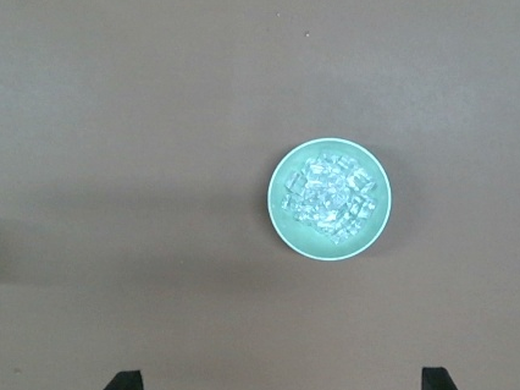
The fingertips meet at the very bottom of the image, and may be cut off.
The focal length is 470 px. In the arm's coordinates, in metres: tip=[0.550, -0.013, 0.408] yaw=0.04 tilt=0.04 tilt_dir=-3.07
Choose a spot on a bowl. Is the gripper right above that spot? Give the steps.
Bowl: at (299, 236)
Going straight down, the gripper lands at: (314, 216)
Offset right in the image ~ -0.017 m
Offset up in the image ~ -0.021 m
Image right, in the arm's axes = (cos(yaw), sin(yaw)) = (cos(0.04), sin(0.04)) = (0.999, 0.040)
Image up, in the arm's axes = (-sin(yaw), cos(yaw)) = (-0.040, 0.999)
Move = offset right * image right + offset up * image up = -0.017 * (0.999, 0.040) + (-0.021) * (-0.040, 0.999) = (-0.016, -0.022) m
Target = tip + move = (0.550, -0.013) + (-0.016, -0.022) = (0.534, -0.035) m
Length of the move = sqrt((-0.016)**2 + (-0.022)**2) = 0.027 m
Lined up (within 0.02 m)? 0.027 >= 0.02, so no
